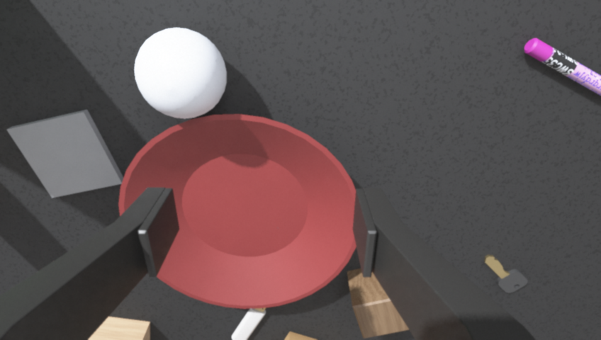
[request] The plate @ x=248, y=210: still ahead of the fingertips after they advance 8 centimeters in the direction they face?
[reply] yep
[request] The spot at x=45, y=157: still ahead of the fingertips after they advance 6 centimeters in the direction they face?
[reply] yep
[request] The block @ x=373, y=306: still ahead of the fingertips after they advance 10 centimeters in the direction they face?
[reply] nope
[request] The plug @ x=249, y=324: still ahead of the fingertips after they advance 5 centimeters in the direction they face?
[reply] yep
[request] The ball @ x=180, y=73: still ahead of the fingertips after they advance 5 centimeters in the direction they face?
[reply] yep
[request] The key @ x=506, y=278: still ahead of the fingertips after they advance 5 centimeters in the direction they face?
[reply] yep
